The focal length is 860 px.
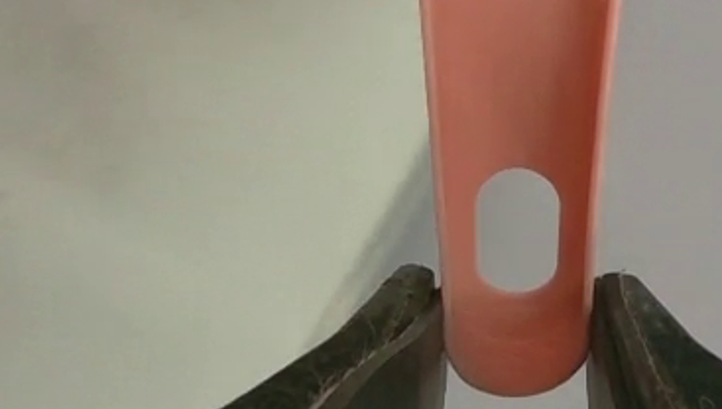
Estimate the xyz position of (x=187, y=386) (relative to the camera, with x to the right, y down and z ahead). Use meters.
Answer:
(-0.099, 0.107, 0.538)

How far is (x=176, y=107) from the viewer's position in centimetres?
49.7

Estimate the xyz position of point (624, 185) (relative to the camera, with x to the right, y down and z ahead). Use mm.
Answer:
(179, -13, 562)

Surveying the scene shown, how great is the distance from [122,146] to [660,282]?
318 mm

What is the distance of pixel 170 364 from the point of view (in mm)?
528

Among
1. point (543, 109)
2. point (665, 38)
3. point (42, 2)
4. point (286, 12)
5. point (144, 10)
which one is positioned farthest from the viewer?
point (665, 38)

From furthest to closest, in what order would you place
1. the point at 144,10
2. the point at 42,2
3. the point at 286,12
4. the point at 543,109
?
the point at 286,12, the point at 144,10, the point at 42,2, the point at 543,109

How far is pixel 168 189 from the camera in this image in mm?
504

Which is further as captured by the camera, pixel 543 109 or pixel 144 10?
pixel 144 10

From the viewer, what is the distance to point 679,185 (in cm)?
53.2

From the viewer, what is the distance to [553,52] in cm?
11.2

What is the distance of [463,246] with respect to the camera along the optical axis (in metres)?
0.13

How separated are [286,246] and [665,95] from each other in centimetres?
28.0

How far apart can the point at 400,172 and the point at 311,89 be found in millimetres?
94

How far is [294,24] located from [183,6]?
69 millimetres

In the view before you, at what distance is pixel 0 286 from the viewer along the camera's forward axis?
0.46 metres

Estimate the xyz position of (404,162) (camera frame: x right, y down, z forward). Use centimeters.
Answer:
(3.2, -3.0, 60.2)

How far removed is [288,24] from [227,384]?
8.78 inches

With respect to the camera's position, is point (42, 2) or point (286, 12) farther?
point (286, 12)

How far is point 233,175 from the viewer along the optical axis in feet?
1.73

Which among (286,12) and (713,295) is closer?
(713,295)

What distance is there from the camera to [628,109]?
1.949ft

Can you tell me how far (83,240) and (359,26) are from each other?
8.16 inches
